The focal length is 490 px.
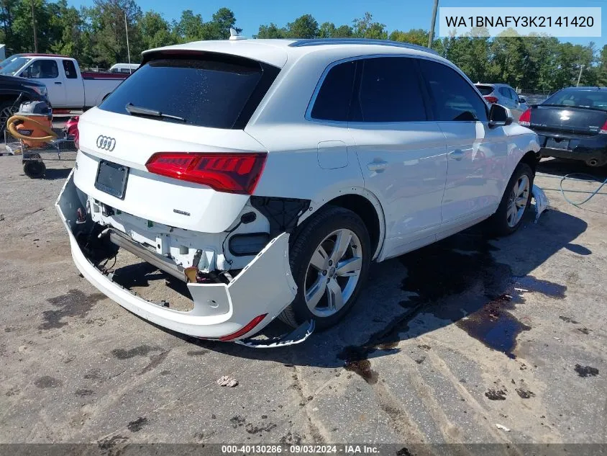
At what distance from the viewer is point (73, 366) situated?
295cm

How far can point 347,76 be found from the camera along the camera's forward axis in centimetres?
335

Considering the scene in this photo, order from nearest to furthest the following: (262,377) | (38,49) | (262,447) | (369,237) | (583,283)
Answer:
(262,447) → (262,377) → (369,237) → (583,283) → (38,49)

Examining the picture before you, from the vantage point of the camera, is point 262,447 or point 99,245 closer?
point 262,447

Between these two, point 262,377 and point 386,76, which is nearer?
point 262,377

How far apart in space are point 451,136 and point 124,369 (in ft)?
10.0

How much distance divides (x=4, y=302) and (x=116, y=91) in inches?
70.9

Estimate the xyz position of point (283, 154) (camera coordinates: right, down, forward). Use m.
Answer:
(-0.11, -0.42, 2.76)

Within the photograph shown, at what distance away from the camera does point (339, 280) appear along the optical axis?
3560 millimetres

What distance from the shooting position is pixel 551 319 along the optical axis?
3827 millimetres

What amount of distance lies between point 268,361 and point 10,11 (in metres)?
64.2

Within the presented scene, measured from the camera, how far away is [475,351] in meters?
3.32

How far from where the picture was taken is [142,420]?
8.32 feet

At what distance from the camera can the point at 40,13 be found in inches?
2079

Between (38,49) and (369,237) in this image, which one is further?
(38,49)

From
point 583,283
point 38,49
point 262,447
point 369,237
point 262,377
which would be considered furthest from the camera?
point 38,49

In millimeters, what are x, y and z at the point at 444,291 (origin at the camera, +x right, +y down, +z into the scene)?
(1223, 550, 4222)

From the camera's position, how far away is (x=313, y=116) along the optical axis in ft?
10.1

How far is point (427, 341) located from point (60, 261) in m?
3.29

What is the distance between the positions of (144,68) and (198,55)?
59cm

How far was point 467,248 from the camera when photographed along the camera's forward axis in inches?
211

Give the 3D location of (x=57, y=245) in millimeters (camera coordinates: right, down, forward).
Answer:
(-2434, 170, 4799)

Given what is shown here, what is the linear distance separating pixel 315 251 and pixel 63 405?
5.45 ft
